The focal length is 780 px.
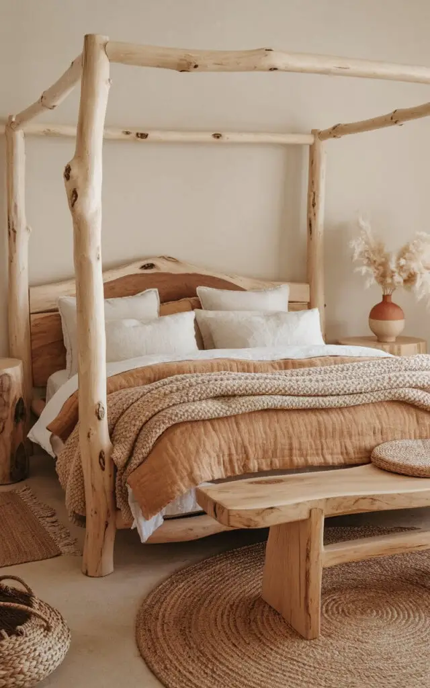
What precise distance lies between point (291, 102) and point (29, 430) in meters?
2.54

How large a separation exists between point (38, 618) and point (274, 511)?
728 mm

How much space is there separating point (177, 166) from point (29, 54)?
1019mm

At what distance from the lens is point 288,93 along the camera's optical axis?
4832 millimetres

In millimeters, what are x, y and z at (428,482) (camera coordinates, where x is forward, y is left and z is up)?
(2531, -696, -449)

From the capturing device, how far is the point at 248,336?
4129 millimetres

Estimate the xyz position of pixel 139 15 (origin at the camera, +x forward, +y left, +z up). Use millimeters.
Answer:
(4391, 426, 1851)

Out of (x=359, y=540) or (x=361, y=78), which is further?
(x=361, y=78)

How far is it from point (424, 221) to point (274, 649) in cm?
373

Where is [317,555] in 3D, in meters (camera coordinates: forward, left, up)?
(2.33, -0.31, -0.63)

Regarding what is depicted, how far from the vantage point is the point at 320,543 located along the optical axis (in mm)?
2340

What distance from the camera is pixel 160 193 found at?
15.0 ft

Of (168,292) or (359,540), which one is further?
(168,292)

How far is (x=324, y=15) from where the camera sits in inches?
191

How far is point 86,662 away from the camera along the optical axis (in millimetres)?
2229

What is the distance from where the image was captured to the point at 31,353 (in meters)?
4.22

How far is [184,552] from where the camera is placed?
301cm

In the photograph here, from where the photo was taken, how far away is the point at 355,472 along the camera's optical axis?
2645 mm

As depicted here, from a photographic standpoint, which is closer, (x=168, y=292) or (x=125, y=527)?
(x=125, y=527)

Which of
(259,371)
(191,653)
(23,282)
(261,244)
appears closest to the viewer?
(191,653)

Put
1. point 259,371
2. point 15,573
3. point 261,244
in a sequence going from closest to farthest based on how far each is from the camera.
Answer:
1. point 15,573
2. point 259,371
3. point 261,244

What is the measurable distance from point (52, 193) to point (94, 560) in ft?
7.41

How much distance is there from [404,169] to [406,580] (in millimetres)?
3237
